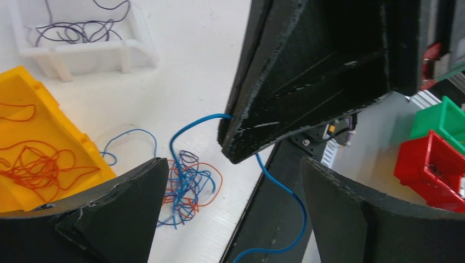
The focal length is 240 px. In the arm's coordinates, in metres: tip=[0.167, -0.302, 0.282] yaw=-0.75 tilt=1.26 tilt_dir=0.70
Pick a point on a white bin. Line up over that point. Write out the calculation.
White bin: pixel (65, 59)
Where the gripper would land: (233, 163)
Gap right in the image ≈ -0.181 m
Gap up in the image ≈ 0.180 m
Image right, in the arm's axes = (cos(yaw), sin(yaw)) = (cos(-0.75), sin(-0.75)) = (0.732, -0.682)
Image up, in the arm's axes = (-sin(yaw), cos(yaw)) = (0.682, 0.732)
Move = gap right · image right + gap up · image up = -0.181 · (0.732, -0.682) + 0.180 · (0.682, 0.732) = (-0.010, 0.255) m
Target = tip + move = (0.167, -0.302) + (-0.010, 0.255) = (0.157, -0.047) m
Distance to move = √((-0.010)² + 0.255²) = 0.255 m
Already lined up (within 0.02 m)? 0.255 ≥ 0.02, so no
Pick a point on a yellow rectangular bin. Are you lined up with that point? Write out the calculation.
Yellow rectangular bin: pixel (54, 165)
Where the gripper would land: (233, 163)
Gap right in the image ≈ -0.176 m
Gap up in the image ≈ 0.039 m
Image right, in the arm's axes = (cos(yaw), sin(yaw)) = (cos(-0.75), sin(-0.75)) = (0.732, -0.682)
Image up, in the arm's axes = (-sin(yaw), cos(yaw)) = (0.682, 0.732)
Move = gap right · image right + gap up · image up = -0.176 · (0.732, -0.682) + 0.039 · (0.682, 0.732) = (-0.102, 0.149) m
Target = tip + move = (0.167, -0.302) + (-0.102, 0.149) = (0.065, -0.153) m
Distance to move = √((-0.102)² + 0.149²) = 0.181 m
Lined up (within 0.02 m)? 0.181 ≥ 0.02, so no
